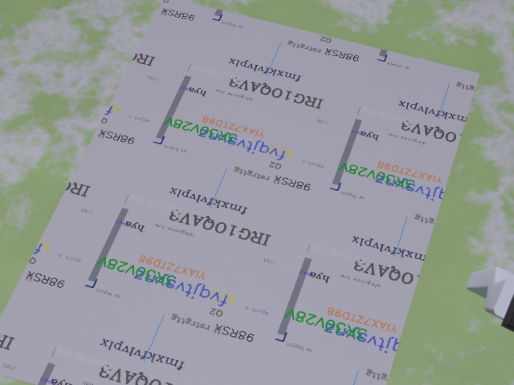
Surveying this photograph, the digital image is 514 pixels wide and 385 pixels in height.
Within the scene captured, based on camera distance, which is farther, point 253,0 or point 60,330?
point 253,0

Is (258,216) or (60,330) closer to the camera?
(60,330)

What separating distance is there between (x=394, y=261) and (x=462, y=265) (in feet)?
0.125

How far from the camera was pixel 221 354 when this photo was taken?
2.528ft

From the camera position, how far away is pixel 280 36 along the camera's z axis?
36.20 inches

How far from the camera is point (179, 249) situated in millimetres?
813

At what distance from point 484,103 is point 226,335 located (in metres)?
0.234

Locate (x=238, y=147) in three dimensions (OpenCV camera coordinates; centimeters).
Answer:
(-1.1, -2.7, 86.1)

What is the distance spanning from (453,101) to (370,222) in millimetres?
110

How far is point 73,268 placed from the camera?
2.634ft

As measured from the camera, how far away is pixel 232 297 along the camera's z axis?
0.794 metres

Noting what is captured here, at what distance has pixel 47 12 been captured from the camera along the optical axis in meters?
0.927

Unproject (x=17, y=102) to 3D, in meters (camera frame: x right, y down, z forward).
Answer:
(-0.146, -0.055, 0.879)

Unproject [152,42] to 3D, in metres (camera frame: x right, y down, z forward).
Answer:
(-0.067, -0.096, 0.913)

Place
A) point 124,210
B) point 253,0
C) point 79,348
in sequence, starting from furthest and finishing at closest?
point 253,0
point 124,210
point 79,348

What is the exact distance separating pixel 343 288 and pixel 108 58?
0.222 m

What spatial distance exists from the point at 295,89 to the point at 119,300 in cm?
18.8

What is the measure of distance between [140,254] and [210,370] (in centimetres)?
8.5

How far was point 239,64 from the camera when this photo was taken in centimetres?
90.3

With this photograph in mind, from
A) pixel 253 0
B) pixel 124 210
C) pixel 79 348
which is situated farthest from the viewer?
pixel 253 0

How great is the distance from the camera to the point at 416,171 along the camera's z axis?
85.4cm

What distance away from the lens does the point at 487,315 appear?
0.792 meters
